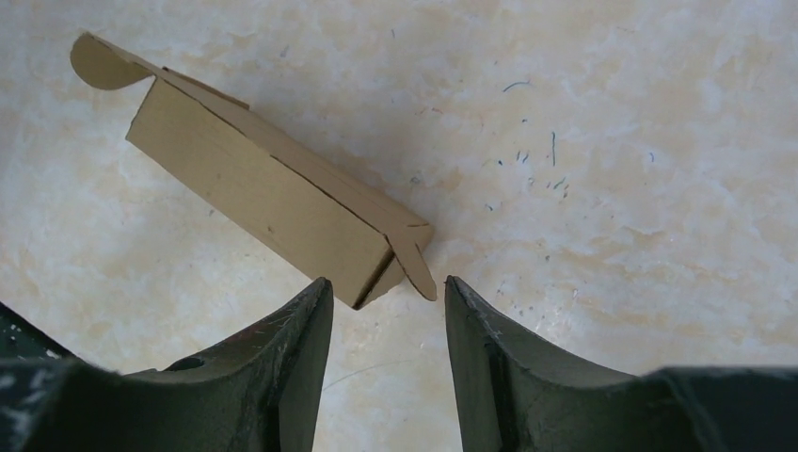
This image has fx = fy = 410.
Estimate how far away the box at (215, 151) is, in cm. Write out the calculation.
Real span ≈ 22.5 cm
Opposite edges: (71, 58), (436, 294)
Apparent span = √((436 − 71)² + (294 − 58)²) = 435 px
Depth = focal length × real span ÷ apparent span = 410 × 22.5 ÷ 435 = 21.2 cm
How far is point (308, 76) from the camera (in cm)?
32.7
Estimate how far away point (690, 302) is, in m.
0.270
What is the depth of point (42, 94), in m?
0.369
